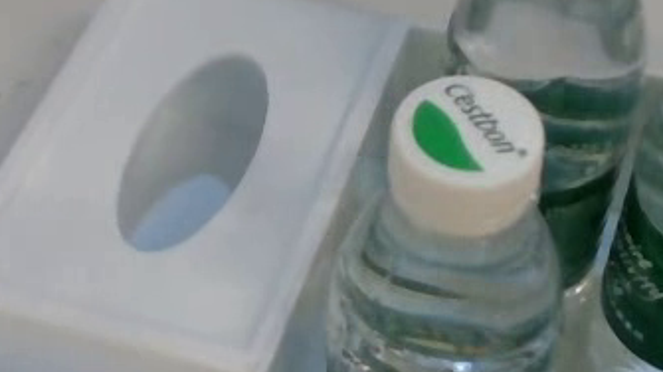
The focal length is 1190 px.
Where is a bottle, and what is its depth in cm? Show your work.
Location: (545, 20)
Edges: (452, 58), (642, 58)
Size in pixels = 642 − 452 = 190 px
True size ≈ 5.3 cm
Distance = focal length × true size / size in pixels = 1190 × 5.3 / 190 = 33.2 cm
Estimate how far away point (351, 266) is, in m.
0.282
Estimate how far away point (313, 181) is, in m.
0.384
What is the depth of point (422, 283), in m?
0.264
